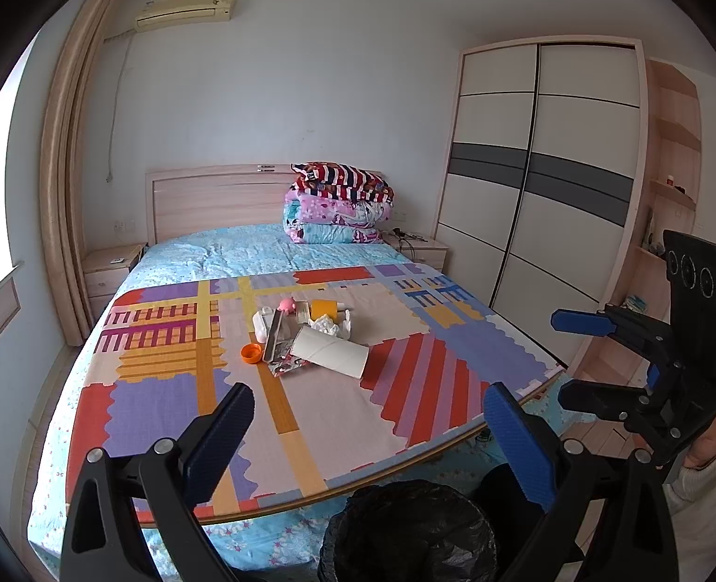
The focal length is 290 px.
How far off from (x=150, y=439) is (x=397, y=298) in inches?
19.92

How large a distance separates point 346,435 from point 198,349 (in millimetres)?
251

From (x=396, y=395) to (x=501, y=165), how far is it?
6.982ft

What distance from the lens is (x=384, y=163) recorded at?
7.067ft

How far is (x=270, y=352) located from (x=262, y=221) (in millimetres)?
1808

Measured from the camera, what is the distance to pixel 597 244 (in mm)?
1258

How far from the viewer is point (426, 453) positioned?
27.6 centimetres

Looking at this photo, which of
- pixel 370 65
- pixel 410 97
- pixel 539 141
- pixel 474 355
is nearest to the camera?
pixel 474 355

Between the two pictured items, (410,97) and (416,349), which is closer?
(416,349)

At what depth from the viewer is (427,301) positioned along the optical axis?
0.598 metres

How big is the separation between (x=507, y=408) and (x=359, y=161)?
88.18 inches

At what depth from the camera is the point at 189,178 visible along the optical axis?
161.5 centimetres

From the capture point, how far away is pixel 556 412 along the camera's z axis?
0.664 metres

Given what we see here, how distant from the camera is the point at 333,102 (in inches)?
69.94

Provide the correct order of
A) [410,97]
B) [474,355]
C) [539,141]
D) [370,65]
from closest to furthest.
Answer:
[474,355] → [539,141] → [370,65] → [410,97]

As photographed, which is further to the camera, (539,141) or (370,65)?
(370,65)

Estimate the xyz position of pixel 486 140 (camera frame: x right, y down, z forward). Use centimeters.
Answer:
(102.0, -123.7, 192.2)

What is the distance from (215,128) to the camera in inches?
60.74

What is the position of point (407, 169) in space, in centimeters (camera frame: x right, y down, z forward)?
(40.6, -103.1, 224.5)

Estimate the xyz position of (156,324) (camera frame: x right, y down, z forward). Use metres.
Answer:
(-0.348, 0.052, 0.402)

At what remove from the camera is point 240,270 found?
127.2cm

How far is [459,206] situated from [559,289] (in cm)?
113.3

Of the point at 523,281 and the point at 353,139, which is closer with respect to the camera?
the point at 523,281
